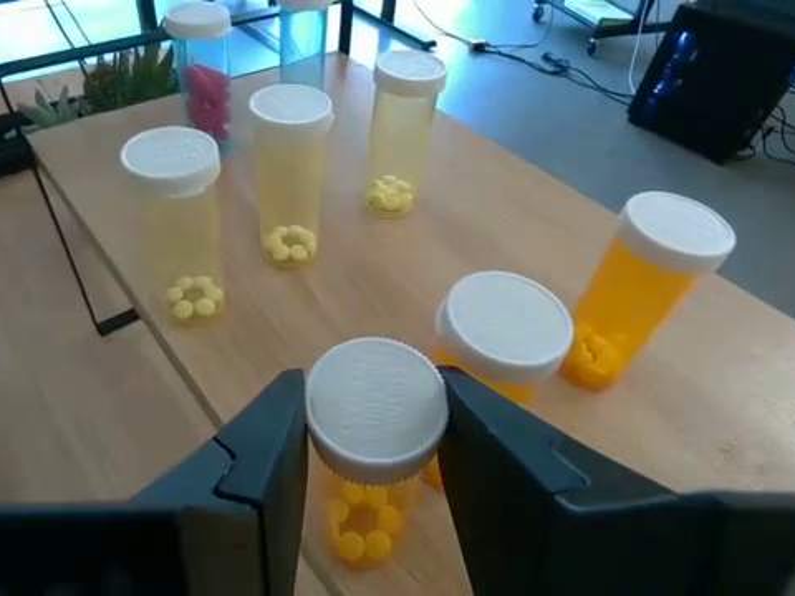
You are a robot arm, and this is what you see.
how wide the yellow bottle @ <376, 413> is? [cm] A rough figure will do.
2

How far off is the yellow bottle @ <376, 413> from whoever took this picture? [cm] A rough figure will do.
10

